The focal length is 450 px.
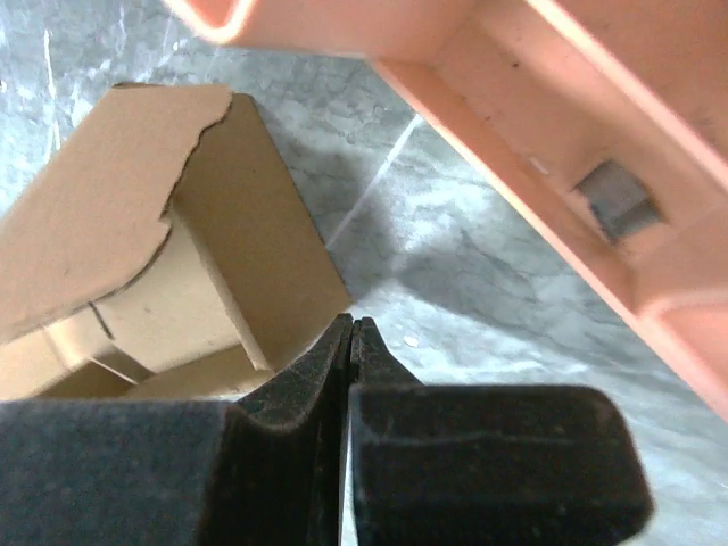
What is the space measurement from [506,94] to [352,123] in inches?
2.20

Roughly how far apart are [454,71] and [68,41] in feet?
0.617

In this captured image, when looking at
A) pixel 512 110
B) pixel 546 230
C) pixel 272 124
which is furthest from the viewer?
pixel 272 124

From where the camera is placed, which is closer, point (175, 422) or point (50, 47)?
point (175, 422)

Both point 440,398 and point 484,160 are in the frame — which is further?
point 484,160

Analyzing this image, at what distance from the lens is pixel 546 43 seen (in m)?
0.108

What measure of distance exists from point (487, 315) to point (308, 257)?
6.8 cm

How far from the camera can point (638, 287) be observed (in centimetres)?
10.1

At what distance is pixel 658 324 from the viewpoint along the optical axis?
9.2cm

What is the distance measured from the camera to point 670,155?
0.342 feet

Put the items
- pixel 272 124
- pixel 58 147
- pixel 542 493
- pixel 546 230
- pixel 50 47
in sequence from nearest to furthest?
pixel 542 493 < pixel 546 230 < pixel 272 124 < pixel 50 47 < pixel 58 147

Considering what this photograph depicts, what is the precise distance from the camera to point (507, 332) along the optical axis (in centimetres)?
15.3

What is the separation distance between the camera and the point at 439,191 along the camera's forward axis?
147 millimetres

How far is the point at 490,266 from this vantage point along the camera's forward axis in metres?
0.148

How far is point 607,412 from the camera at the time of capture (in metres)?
0.035

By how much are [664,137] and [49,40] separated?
25.5cm

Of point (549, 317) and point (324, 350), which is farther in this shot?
point (549, 317)

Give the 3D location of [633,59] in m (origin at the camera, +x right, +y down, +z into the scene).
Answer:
(0.060, -0.049, 0.103)

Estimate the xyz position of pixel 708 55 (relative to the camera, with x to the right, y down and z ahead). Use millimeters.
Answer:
(73, -47, 97)

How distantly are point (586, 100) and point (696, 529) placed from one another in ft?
0.472

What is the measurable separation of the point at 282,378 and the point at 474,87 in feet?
0.291

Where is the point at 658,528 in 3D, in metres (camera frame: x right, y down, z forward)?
(0.099, 0.089, 0.153)

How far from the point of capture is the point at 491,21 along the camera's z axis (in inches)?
4.40
